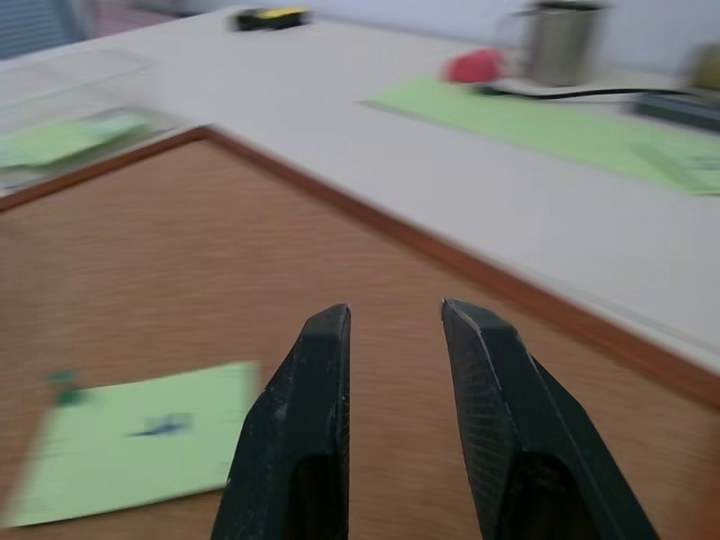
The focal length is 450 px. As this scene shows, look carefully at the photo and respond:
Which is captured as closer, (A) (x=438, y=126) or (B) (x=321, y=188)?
(B) (x=321, y=188)

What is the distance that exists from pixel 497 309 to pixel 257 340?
0.11 metres

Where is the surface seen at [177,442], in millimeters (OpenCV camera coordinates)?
(-62, 60, 155)

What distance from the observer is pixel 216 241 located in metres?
0.25

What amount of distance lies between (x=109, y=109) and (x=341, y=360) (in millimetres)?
453

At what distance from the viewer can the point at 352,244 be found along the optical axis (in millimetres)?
239

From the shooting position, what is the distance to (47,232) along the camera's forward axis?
0.26 meters

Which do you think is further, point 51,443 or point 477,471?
point 51,443

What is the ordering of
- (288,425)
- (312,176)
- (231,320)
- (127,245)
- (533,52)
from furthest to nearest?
(533,52) > (312,176) > (127,245) > (231,320) > (288,425)

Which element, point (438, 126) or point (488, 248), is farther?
point (438, 126)

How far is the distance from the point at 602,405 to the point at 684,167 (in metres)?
0.25

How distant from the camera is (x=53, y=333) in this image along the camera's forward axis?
197 millimetres

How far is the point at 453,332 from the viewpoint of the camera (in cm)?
9.1

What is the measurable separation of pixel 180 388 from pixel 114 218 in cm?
14.6

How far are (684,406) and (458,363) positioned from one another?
0.13 m

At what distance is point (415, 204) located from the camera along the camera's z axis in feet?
0.95

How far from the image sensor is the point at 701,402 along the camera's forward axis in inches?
6.42

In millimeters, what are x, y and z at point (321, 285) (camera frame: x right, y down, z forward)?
(-16, 7, 215)

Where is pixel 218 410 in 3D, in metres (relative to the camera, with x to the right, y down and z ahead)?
(-0.051, 0.052, 0.165)

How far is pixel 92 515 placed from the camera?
0.14 meters

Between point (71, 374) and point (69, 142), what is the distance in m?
0.26

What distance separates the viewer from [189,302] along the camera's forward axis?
21.0 centimetres

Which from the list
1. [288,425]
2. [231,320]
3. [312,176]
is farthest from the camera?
[312,176]
